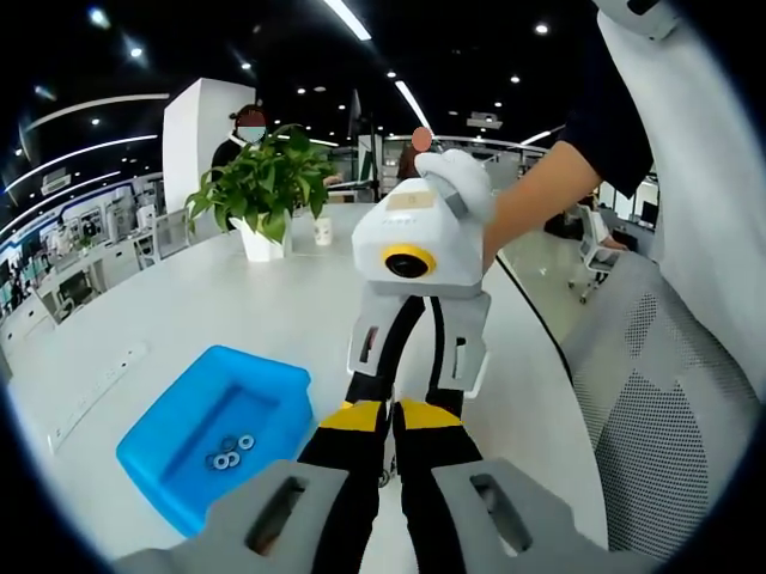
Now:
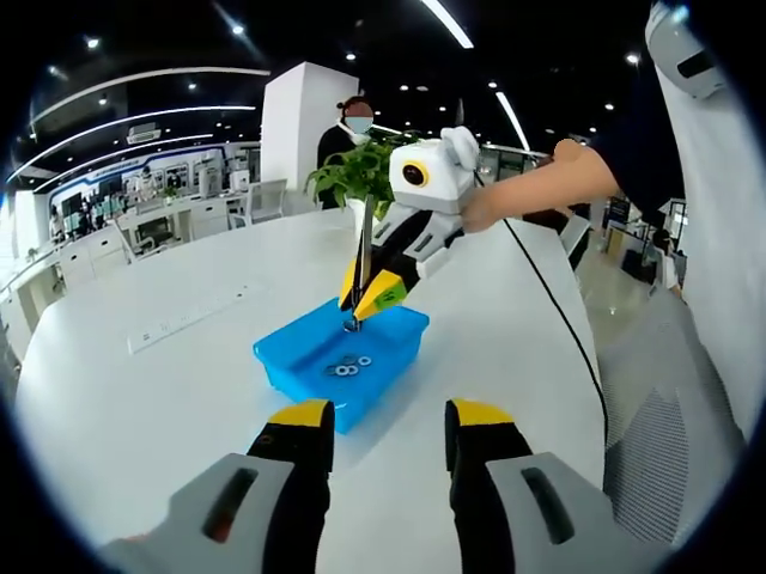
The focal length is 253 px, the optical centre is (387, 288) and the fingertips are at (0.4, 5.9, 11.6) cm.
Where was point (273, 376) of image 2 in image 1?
[143, 487]
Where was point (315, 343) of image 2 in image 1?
[190, 426]
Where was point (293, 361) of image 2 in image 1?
[167, 461]
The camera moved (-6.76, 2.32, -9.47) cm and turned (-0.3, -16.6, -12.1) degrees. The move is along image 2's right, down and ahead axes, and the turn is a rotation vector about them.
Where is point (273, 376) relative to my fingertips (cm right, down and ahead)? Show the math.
In image 1: (143, 487)
Lens distortion: too large to triangulate
Depth by eye ≈ 21.4 cm
Right of the camera ≈ -10.9 cm
Down from the camera ≈ 8.4 cm
From the fingertips = (right, down, depth) - fingertips = (-10.9, 8.4, 21.4) - (0.4, 5.9, 11.6) = (-11.3, 2.5, 9.8) cm
Between the fingers? no
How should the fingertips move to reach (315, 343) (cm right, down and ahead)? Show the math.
In image 1: (190, 426)
Lens distortion: too large to triangulate
Depth by eye ≈ 30.0 cm
Right of the camera ≈ -9.0 cm
Down from the camera ≈ 6.8 cm
From the fingertips = (right, down, depth) - fingertips = (-9.0, 6.8, 30.0) - (0.4, 5.9, 11.6) = (-9.4, 0.9, 18.4) cm
Between the fingers? no
